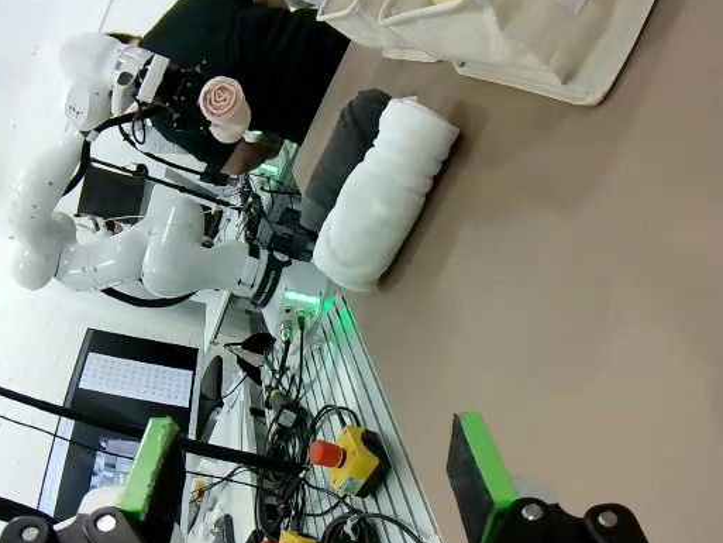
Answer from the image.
Q1. Ignore everything else; how wide is the white roll at pixel [369, 223]?
A: 0.28 meters B: 0.15 meters C: 0.04 meters D: 0.08 meters
A1. D: 0.08 meters

Q2. how long is the white roll at pixel [369, 223]
A: 0.21 meters B: 0.34 meters C: 0.12 meters D: 0.07 meters
A2. A: 0.21 meters

Q3. How far from the camera would you say the white roll at pixel [369, 223] is?
A: 0.52 meters B: 0.88 meters
A3. A: 0.52 meters

